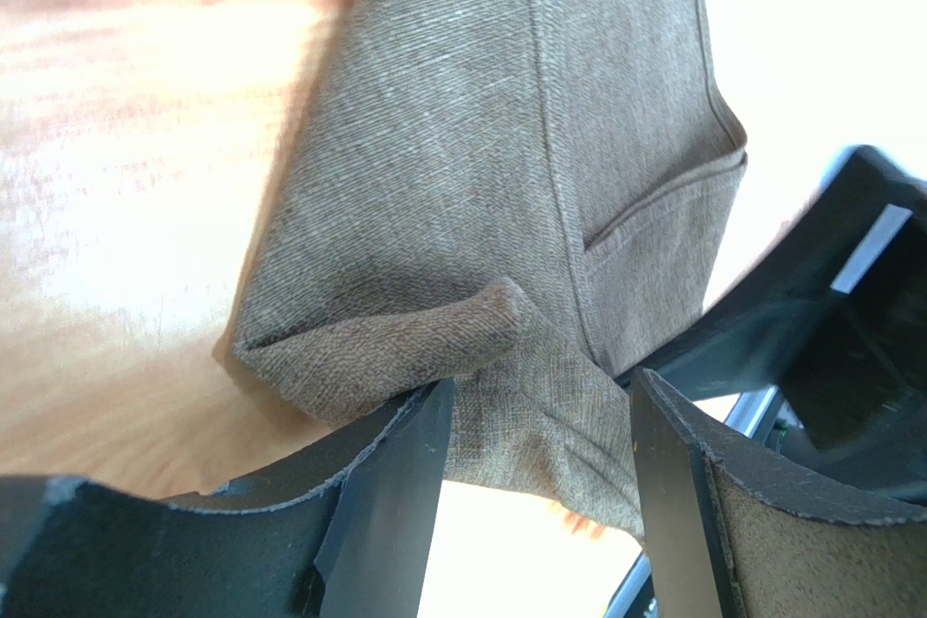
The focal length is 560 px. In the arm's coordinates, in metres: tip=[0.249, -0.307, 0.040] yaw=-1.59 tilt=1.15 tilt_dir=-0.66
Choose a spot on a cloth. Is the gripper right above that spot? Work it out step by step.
Cloth: pixel (489, 247)
Going straight down, the gripper lands at: (476, 374)
Offset right in the image ≈ 0.011 m
Offset up in the image ≈ 0.037 m
Image right, in the arm's axes = (cos(yaw), sin(yaw)) = (cos(-1.59), sin(-1.59)) = (-0.019, -1.000)
Image up, in the arm's axes = (-sin(yaw), cos(yaw)) = (1.000, -0.019)
Move = offset right × image right + offset up × image up = 0.011 × (-0.019, -1.000) + 0.037 × (1.000, -0.019) = (0.037, -0.012) m
Target = tip + move = (0.249, -0.307) + (0.037, -0.012) = (0.286, -0.319) m
Length of the move = √(0.037² + (-0.012)²) = 0.039 m
Lined up (within 0.02 m)? 0.039 ≥ 0.02, so no
